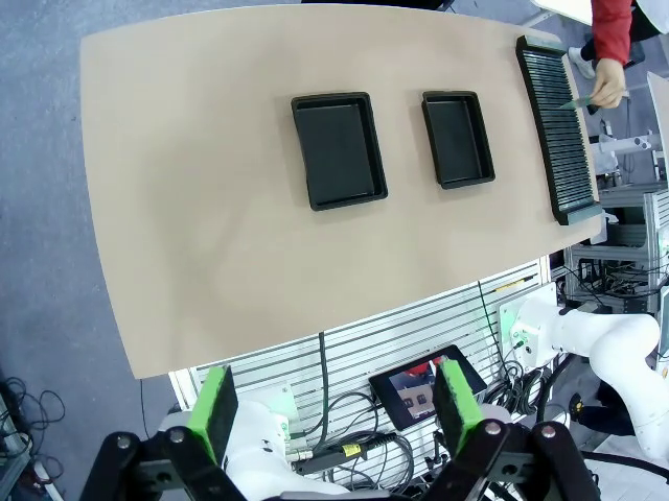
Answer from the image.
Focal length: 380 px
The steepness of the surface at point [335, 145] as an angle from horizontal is 1°.
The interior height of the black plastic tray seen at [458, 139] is 2.9 centimetres.
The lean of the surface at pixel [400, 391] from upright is 33°.
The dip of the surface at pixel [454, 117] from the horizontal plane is 0°.
